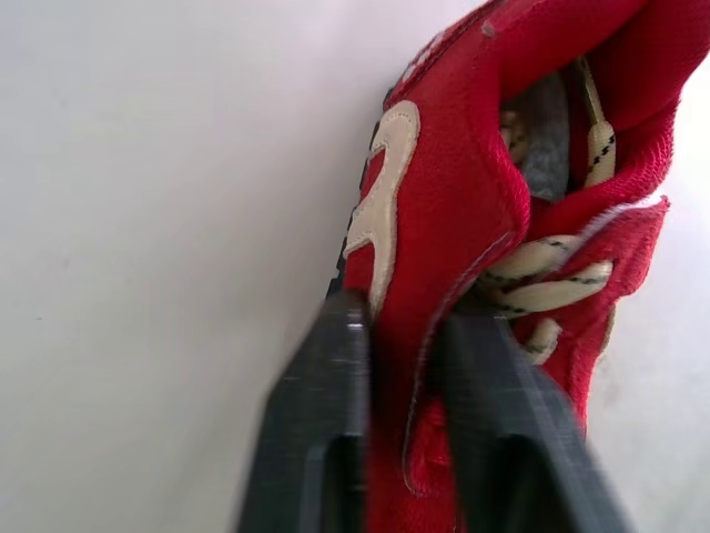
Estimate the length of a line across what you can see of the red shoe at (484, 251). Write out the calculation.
True size ~ 6.0 cm
Endpoints: (352, 216), (633, 291)
Size in the image = sqrt((633 - 352)**2 + (291 - 216)**2) = 291 px
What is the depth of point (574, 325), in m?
0.088
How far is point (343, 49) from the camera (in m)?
0.110
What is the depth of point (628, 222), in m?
0.079
